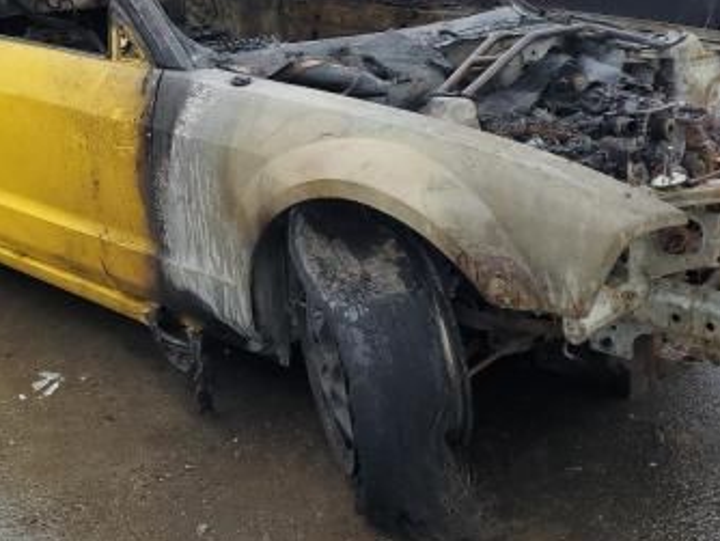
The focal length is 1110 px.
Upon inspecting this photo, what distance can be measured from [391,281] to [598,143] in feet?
2.27

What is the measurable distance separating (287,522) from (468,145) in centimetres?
111

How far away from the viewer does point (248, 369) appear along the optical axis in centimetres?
380

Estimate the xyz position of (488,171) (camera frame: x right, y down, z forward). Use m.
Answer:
(0.30, -0.23, 2.59)

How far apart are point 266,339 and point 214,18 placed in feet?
6.78

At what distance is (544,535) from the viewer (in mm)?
2926

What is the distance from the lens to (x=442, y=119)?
9.59 feet

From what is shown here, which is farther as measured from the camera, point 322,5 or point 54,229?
point 322,5

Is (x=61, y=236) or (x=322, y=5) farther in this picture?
(x=322, y=5)

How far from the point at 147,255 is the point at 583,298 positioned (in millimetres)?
1457

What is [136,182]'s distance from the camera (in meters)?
3.30

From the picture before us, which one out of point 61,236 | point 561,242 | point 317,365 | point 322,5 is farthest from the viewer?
point 322,5

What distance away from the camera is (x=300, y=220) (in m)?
2.91

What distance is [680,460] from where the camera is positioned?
326cm

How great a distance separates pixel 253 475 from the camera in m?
3.20

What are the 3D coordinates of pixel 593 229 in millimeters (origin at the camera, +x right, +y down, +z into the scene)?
(506, -90, 2440)

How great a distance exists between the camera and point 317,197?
279 cm

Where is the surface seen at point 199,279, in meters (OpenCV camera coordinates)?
(-0.47, 0.02, 3.24)

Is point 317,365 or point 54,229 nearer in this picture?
point 317,365

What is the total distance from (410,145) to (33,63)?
61.4 inches

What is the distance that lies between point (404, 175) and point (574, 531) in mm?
1038

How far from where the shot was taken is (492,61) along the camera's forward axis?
3462 millimetres

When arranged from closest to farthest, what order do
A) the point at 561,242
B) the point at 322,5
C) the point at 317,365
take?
1. the point at 561,242
2. the point at 317,365
3. the point at 322,5
